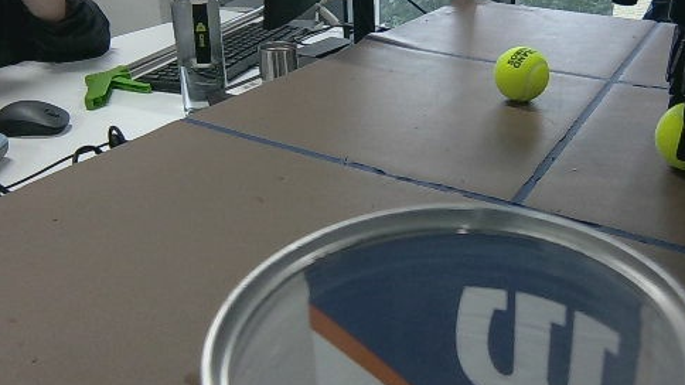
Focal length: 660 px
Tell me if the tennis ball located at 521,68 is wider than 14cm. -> no
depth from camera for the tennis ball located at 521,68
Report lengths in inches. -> 30.8in.
